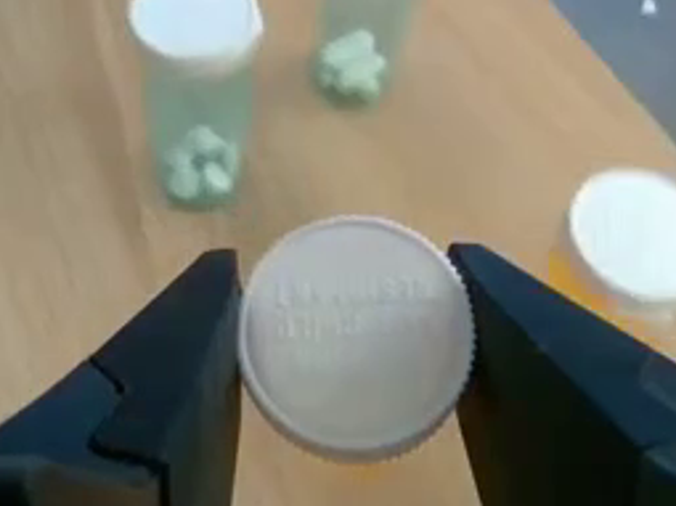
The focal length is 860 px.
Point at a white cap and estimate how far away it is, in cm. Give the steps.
Pixel: (356, 332)
Opposite edges: (356, 215), (356, 459)
Size in pixels = 459 - 215 = 244 px
Real size ~ 2.6 cm
Depth = focal length * real size / size in pixels = 860 * 2.6 / 244 = 9.2 cm
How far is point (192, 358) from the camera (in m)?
0.075
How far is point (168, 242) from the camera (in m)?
0.215
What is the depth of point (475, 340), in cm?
9.0
